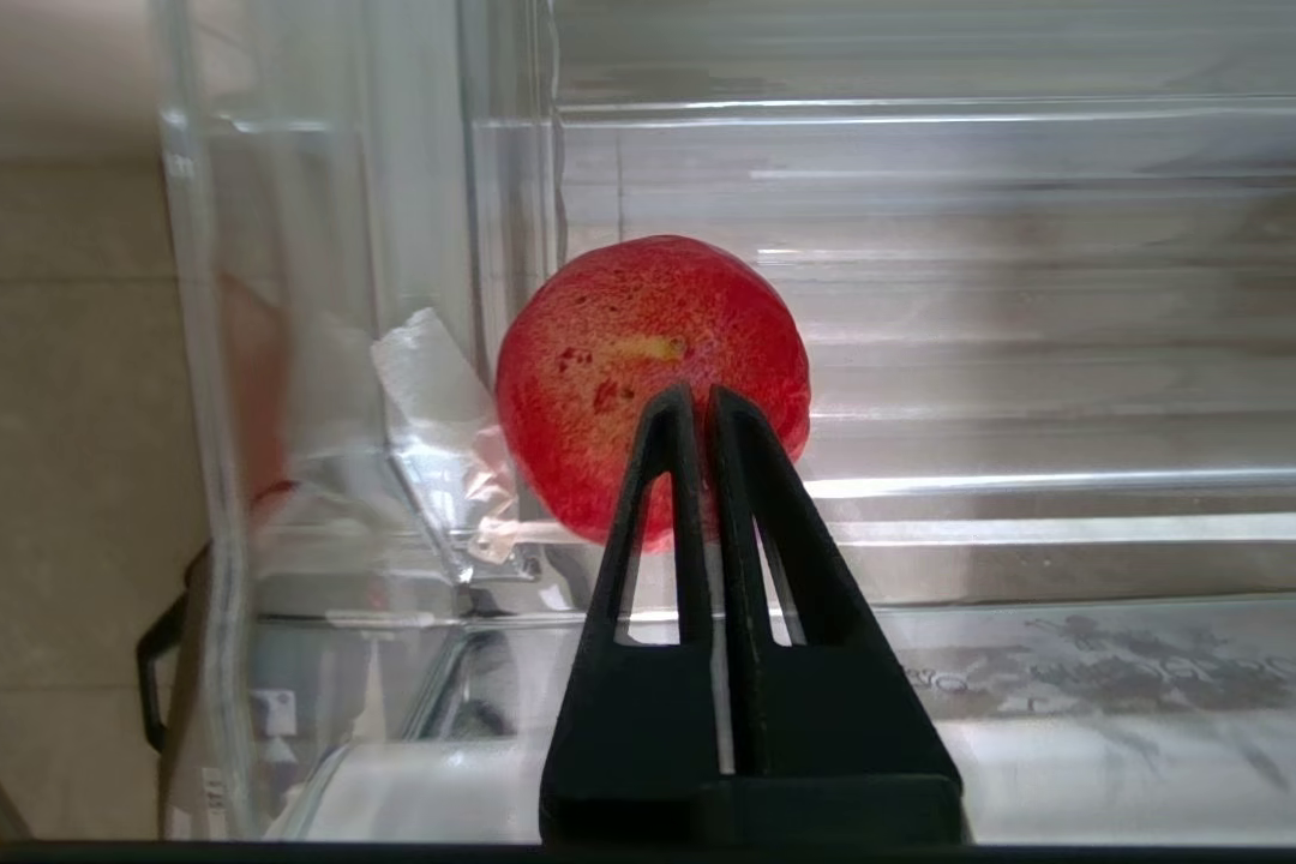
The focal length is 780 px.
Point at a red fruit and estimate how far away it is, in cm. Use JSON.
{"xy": [657, 313], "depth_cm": 15.9}
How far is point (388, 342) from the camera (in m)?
0.19
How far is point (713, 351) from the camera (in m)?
0.16
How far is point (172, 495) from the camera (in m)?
1.13
